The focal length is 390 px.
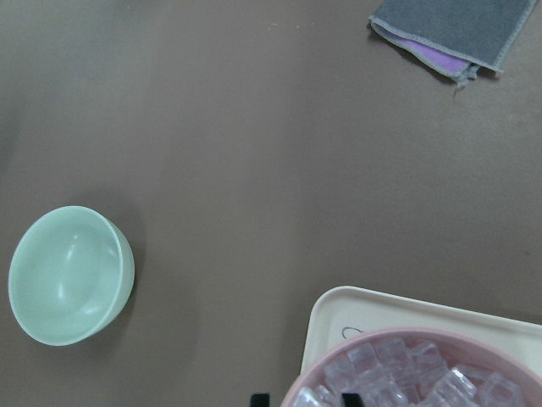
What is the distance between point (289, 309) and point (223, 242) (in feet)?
0.313

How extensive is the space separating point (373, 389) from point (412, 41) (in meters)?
0.323

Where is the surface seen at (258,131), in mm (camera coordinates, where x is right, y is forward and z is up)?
(-14, 424, 77)

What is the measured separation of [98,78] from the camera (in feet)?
1.647

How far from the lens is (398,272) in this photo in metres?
0.355

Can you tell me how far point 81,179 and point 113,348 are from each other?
0.663 ft

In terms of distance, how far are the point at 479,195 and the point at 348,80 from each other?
0.170 m

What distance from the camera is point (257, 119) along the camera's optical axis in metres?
0.427

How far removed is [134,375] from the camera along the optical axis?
0.403m

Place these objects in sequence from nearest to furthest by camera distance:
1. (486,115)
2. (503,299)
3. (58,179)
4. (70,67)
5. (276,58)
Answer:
(503,299)
(486,115)
(276,58)
(58,179)
(70,67)

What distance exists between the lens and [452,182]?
14.13 inches

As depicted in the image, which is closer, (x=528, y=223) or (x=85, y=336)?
(x=528, y=223)

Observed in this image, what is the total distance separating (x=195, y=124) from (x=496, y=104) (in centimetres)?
30.8

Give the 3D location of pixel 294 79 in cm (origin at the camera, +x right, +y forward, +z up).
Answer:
(2.4, 42.5, 13.3)

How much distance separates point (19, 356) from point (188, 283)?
0.734 ft

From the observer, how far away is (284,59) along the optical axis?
433mm

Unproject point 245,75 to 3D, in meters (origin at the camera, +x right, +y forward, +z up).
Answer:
(-0.030, 0.443, 0.144)

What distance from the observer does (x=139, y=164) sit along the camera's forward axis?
457 millimetres

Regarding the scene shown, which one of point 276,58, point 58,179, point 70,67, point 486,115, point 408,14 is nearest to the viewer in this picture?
point 486,115

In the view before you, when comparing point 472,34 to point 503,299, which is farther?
point 472,34

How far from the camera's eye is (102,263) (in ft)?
1.405

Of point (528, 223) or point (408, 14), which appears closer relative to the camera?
point (528, 223)

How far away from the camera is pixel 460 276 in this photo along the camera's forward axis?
34.0 cm
